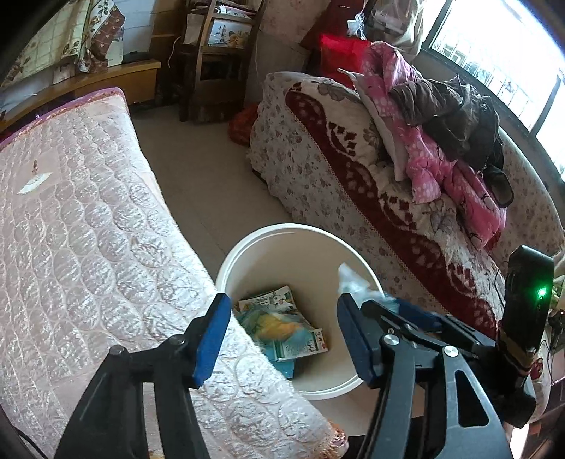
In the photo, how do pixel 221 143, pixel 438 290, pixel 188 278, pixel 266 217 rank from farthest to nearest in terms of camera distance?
pixel 221 143 > pixel 266 217 > pixel 438 290 > pixel 188 278

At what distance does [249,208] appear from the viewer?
85.4cm

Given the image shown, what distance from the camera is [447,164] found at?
0.477m

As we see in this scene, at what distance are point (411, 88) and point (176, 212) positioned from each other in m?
0.881

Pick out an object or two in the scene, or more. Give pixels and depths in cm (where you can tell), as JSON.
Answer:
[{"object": "wooden shelf", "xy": [215, 51]}, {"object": "cream round bin", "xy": [268, 244], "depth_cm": 34.3}, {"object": "pink quilted mattress", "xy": [88, 230]}]

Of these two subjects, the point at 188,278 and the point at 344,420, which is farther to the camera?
the point at 344,420

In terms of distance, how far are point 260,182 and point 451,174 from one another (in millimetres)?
784

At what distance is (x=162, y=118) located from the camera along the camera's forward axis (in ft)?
3.591

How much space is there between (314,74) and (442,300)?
1.462 m

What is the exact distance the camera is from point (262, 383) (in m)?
0.133

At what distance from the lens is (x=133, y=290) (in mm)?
139

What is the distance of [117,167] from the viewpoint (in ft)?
0.665

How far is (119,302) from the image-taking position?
0.129 metres

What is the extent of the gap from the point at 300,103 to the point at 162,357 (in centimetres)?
68.0

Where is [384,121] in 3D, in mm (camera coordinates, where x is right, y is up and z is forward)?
(282, 334, 482)

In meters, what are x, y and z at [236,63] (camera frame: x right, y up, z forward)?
(-0.291, 1.139, 1.005)

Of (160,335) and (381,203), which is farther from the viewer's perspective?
(381,203)

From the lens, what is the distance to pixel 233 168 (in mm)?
965
